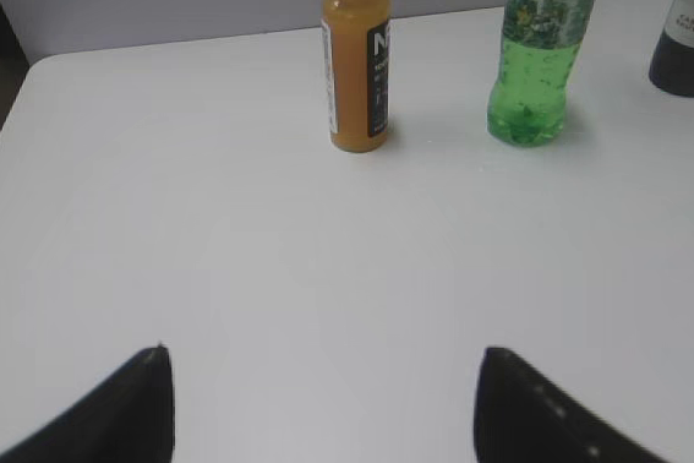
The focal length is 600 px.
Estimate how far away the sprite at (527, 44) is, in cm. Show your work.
True size ≈ 5.1 cm
Opposite edges: (501, 39), (576, 54)
Size in the image = √((576 - 501)² + (54 - 39)²) = 76 px
Depth = focal length · true size / size in the image = 600 · 5.1 / 76 = 40.3 cm
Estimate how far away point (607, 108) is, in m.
0.503
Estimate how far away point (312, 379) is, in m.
0.344
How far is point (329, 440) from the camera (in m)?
0.319
